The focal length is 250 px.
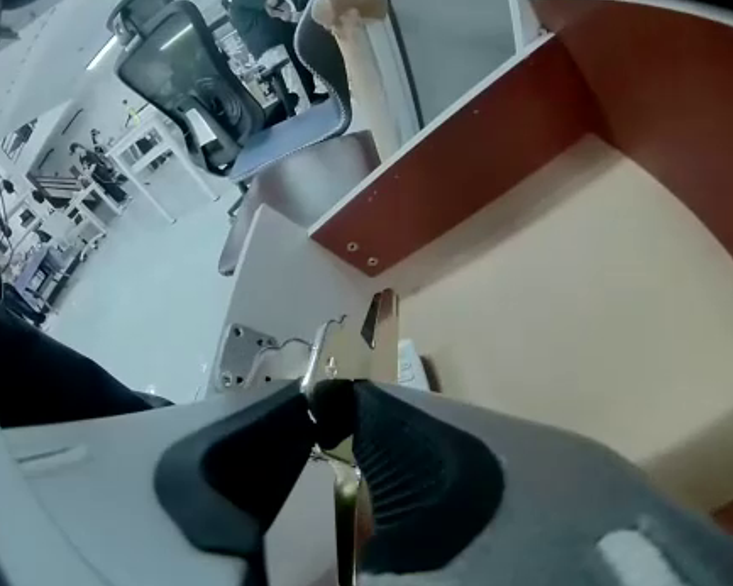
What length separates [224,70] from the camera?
59.4cm

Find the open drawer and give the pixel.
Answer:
(639, 273)

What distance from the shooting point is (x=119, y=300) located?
4.426ft

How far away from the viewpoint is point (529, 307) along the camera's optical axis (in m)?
0.160

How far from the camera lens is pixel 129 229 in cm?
190.5

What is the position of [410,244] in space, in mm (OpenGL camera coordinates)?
(41, 44, -232)

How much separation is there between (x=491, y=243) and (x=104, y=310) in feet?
7.922

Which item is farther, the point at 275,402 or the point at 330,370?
the point at 330,370

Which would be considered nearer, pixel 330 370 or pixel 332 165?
pixel 330 370

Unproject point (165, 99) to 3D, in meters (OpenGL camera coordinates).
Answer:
(-0.749, 0.718, -0.607)

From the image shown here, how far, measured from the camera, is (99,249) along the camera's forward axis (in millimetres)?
2012

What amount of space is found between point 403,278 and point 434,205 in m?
0.072

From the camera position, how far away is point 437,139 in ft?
0.516

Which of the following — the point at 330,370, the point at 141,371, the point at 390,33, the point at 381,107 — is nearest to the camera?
the point at 330,370

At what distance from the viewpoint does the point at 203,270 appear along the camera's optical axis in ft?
3.754

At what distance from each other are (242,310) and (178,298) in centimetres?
132.2

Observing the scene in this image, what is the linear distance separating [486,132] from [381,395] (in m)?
0.180

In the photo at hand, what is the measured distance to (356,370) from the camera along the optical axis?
0.119m
